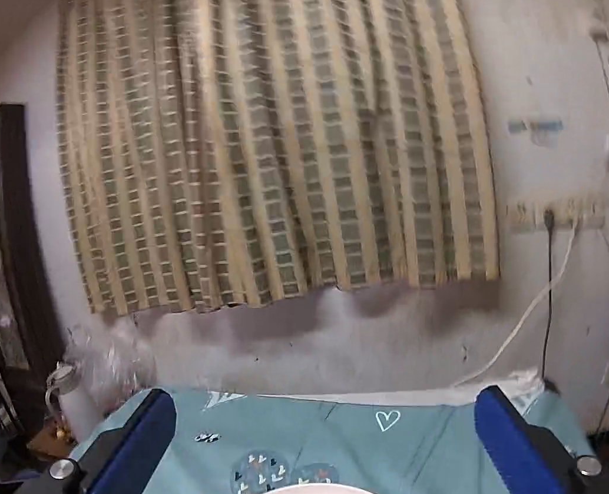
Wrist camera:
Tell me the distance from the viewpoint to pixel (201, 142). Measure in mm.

Roughly 975 millimeters from the viewpoint.

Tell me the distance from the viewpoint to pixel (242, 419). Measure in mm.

Roughly 620 millimeters from the viewpoint.

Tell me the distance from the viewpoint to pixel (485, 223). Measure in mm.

Roughly 825 millimeters from the viewpoint.

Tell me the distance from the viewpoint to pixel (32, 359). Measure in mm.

Roughly 1278 millimeters from the viewpoint.

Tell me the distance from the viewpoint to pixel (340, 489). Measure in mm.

Roughly 389 millimeters from the viewpoint.

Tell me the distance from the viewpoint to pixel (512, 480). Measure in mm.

Roughly 73 millimeters from the viewpoint.

